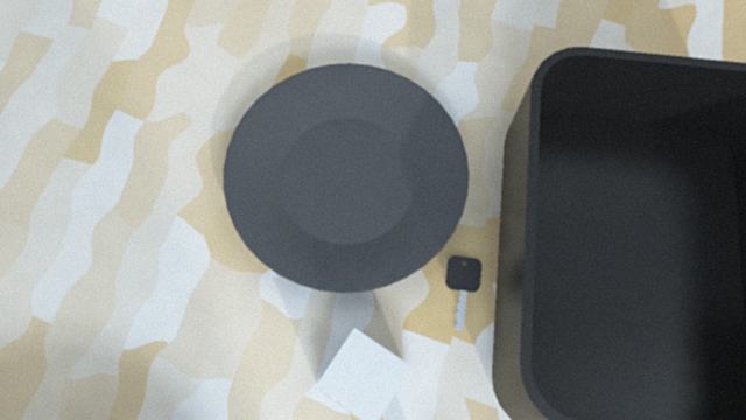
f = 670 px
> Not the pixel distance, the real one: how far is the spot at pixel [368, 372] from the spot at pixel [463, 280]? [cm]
10.4
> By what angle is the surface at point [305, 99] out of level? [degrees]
24
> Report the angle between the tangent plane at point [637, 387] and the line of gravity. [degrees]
90
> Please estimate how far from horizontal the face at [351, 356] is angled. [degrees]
0
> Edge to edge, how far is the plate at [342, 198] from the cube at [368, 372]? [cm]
2.8
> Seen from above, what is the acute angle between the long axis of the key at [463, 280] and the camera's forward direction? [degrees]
6
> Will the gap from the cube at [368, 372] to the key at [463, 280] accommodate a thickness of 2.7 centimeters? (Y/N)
Y
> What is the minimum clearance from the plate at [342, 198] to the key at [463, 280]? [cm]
1.8
